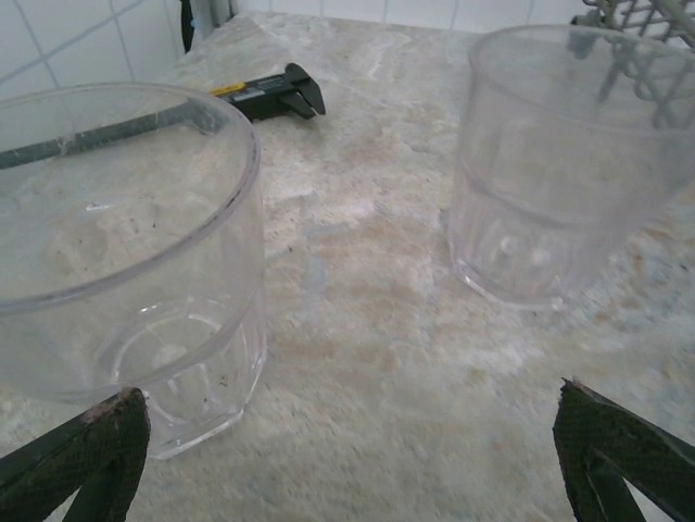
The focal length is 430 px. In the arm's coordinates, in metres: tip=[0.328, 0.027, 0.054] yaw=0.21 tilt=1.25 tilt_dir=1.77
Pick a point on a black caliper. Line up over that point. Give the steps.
Black caliper: pixel (266, 96)
Where the gripper would land: (345, 484)
Gap right in the image ≈ -0.052 m
Gap up in the image ≈ 0.228 m
Image right, in the arm's axes = (cos(yaw), sin(yaw)) = (cos(0.21), sin(0.21)) = (0.978, 0.208)
Image up, in the arm's axes = (-sin(yaw), cos(yaw)) = (-0.208, 0.978)
Move = gap right × image right + gap up × image up = -0.052 × (0.978, 0.208) + 0.228 × (-0.208, 0.978) = (-0.098, 0.212) m
Goal = tip + move = (0.328, 0.027) + (-0.098, 0.212) = (0.230, 0.239) m
Distance to move = √((-0.098)² + 0.212²) = 0.234 m
Already lined up (within 0.02 m)? 0.234 ≥ 0.02, so no
